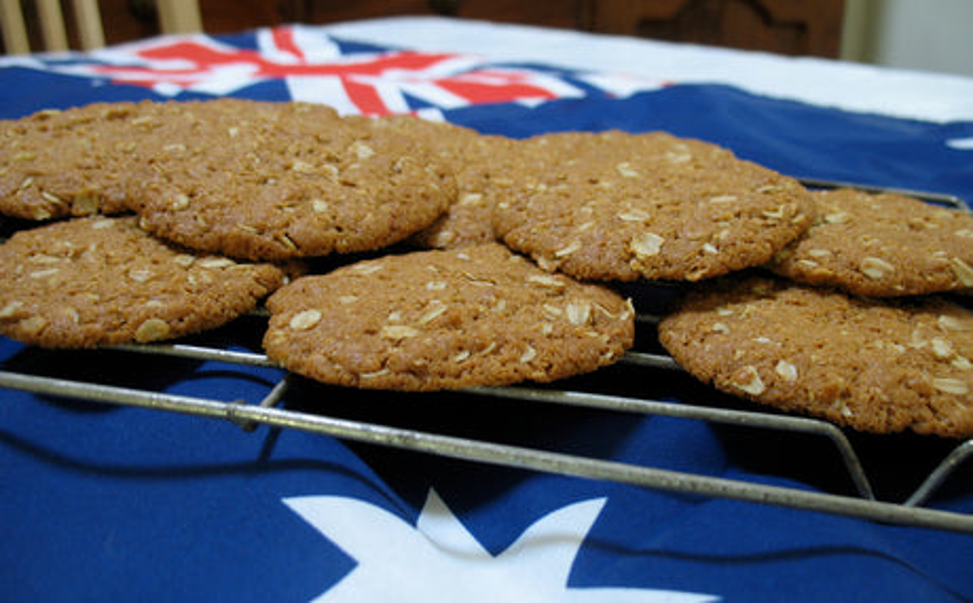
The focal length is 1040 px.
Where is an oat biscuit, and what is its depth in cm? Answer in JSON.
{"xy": [447, 324], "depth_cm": 21.9}
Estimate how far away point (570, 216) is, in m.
0.252
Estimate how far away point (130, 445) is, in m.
0.208
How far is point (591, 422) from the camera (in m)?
0.231
